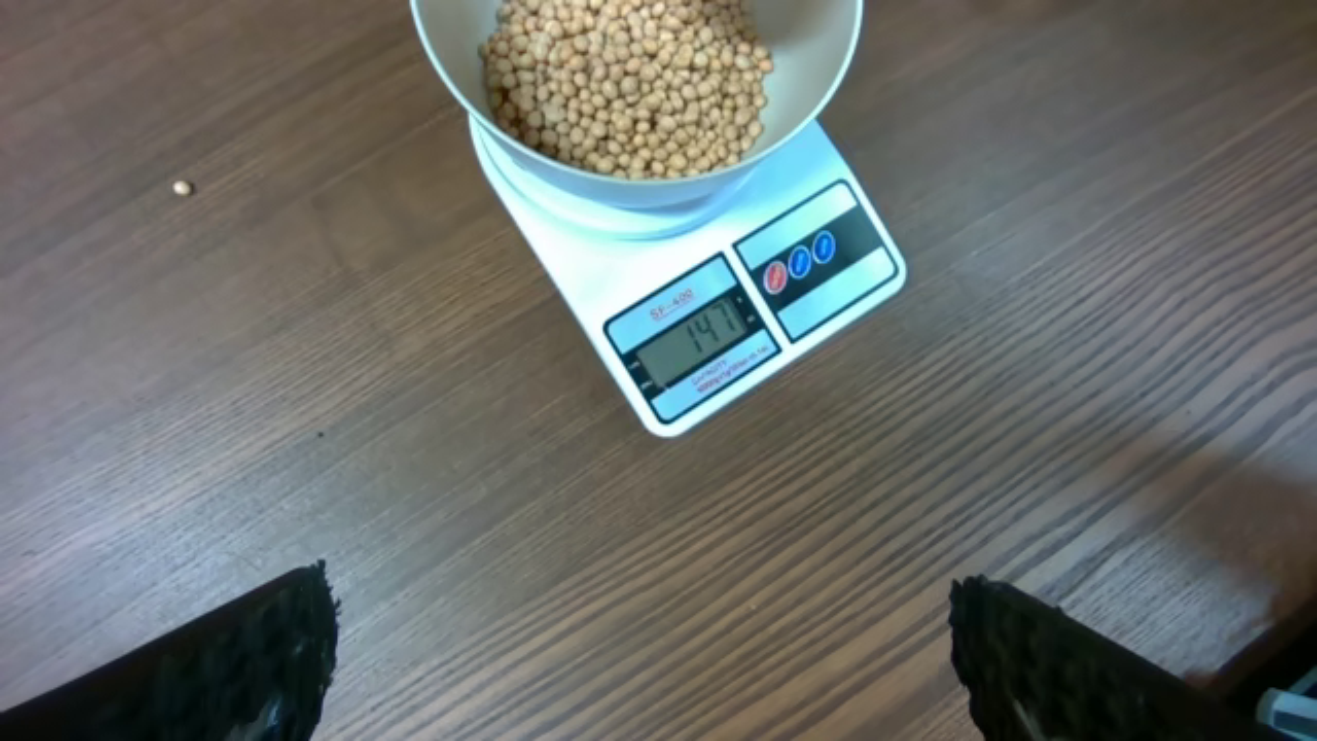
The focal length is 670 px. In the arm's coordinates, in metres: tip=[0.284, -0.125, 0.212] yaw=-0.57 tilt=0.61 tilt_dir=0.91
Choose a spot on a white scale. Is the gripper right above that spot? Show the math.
White scale: pixel (710, 287)
Going straight down, the gripper lands at: (626, 514)
Error right in the picture ≈ 0.037 m
Error up in the picture ≈ 0.106 m
Picture right, in the arm's axes = (cos(yaw), sin(yaw)) = (cos(-0.57), sin(-0.57)) = (0.842, -0.540)
Picture up, in the arm's axes = (-sin(yaw), cos(yaw)) = (0.540, 0.842)
Move = error right * picture right + error up * picture up = 0.037 * (0.842, -0.540) + 0.106 * (0.540, 0.842) = (0.088, 0.069) m
Target = tip + move = (0.284, -0.125) + (0.088, 0.069) = (0.372, -0.056) m
Length of the move = sqrt(0.088^2 + 0.069^2) = 0.112 m
Lined up (within 0.02 m)? 0.112 >= 0.02, so no
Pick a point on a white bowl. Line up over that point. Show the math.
White bowl: pixel (807, 29)
Going straight down, the gripper lands at: (626, 514)
Error right in the picture ≈ 0.071 m
Error up in the picture ≈ 0.203 m
Picture right, in the arm's axes = (cos(yaw), sin(yaw)) = (cos(-0.57), sin(-0.57)) = (0.842, -0.540)
Picture up, in the arm's axes = (-sin(yaw), cos(yaw)) = (0.540, 0.842)
Move = error right * picture right + error up * picture up = 0.071 * (0.842, -0.540) + 0.203 * (0.540, 0.842) = (0.169, 0.133) m
Target = tip + move = (0.284, -0.125) + (0.169, 0.133) = (0.453, 0.008) m
Length of the move = sqrt(0.169^2 + 0.133^2) = 0.215 m
Lined up to begin with (within 0.02 m)? 0.215 >= 0.02, so no
